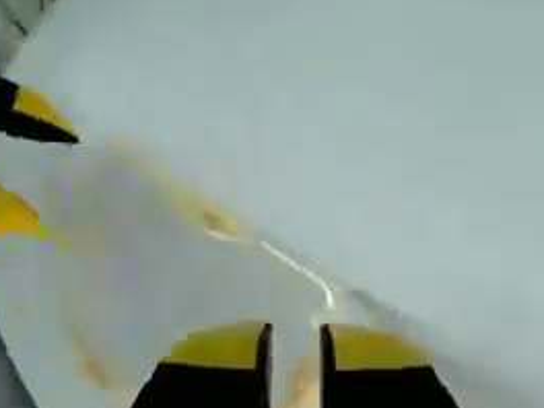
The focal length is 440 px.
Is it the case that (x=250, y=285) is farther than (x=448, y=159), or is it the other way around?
(x=250, y=285)

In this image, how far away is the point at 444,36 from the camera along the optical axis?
0.867 feet

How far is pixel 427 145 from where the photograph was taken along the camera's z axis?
0.810 ft

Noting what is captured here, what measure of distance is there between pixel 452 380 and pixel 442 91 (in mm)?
171

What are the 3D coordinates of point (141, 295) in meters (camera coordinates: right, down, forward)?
(-0.096, 0.070, 0.310)

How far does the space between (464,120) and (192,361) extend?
8.46 inches

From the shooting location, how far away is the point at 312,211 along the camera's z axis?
0.269m

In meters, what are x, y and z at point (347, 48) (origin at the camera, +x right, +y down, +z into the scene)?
(0.055, -0.112, 0.300)

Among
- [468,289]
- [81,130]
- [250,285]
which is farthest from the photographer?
[81,130]

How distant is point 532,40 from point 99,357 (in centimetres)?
38.3

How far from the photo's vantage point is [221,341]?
0.342ft

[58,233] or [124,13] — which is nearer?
[58,233]

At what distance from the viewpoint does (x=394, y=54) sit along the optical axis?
10.96 inches

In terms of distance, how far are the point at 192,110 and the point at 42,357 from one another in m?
0.262

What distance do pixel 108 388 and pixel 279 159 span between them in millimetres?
215

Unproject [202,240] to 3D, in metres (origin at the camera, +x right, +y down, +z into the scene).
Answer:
(-0.048, 0.026, 0.302)

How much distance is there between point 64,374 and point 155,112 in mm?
245

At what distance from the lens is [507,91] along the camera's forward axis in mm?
231

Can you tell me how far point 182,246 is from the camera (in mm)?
308

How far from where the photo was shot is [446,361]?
202 millimetres

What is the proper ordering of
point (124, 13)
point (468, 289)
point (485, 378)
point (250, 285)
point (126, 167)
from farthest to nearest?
point (124, 13)
point (126, 167)
point (250, 285)
point (468, 289)
point (485, 378)

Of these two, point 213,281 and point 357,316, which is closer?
point 357,316

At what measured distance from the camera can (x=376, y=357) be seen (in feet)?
0.320
